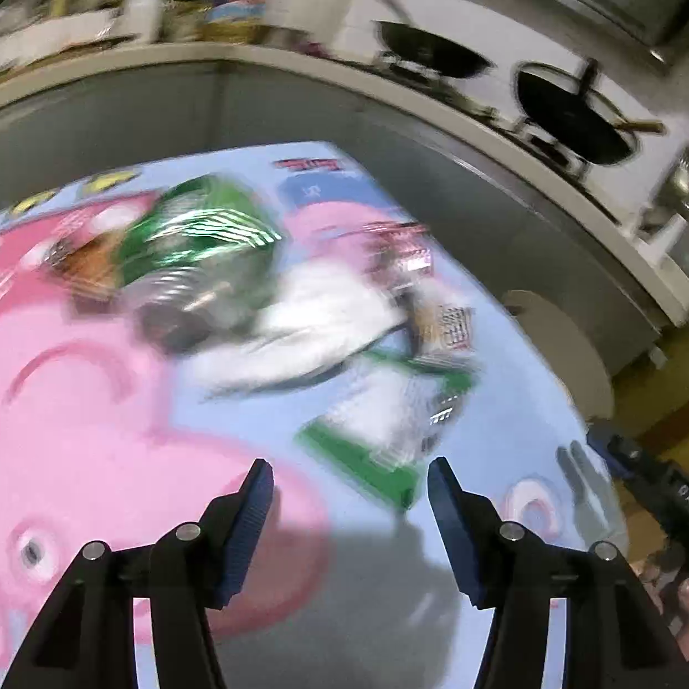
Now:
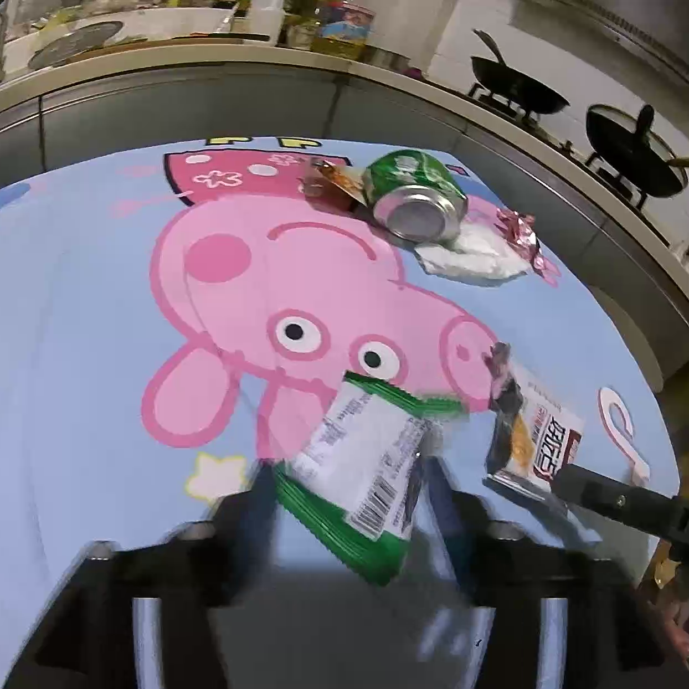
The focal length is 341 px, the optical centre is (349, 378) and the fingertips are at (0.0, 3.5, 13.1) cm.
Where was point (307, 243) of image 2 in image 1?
[51, 392]
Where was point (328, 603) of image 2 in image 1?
out of view
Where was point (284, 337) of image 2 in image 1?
[26, 561]
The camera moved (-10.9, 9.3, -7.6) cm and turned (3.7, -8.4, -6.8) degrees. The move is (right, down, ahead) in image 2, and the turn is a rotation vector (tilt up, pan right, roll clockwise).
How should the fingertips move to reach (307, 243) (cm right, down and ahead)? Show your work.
In image 1: (51, 392)
Lens distortion: too large to triangulate
Estimated depth ≈ 22.4 cm
Right of the camera ≈ -2.9 cm
Down from the camera ≈ -9.4 cm
Offset = (right, down, depth) - fingertips = (-2.9, -9.4, 22.4) - (0.0, 3.5, 13.1) = (-2.9, -12.9, 9.3) cm
Between the fingers? no
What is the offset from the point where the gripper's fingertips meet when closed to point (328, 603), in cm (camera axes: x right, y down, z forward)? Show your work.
In image 1: out of view, so can't triangulate
Estimated depth ≈ 11.6 cm
Right of the camera ≈ -0.9 cm
Down from the camera ≈ 9.2 cm
Offset = (right, down, depth) - fingertips = (-0.9, 9.2, 11.6) - (0.0, 3.5, 13.1) = (-0.9, 5.7, -1.5) cm
Between the fingers? no
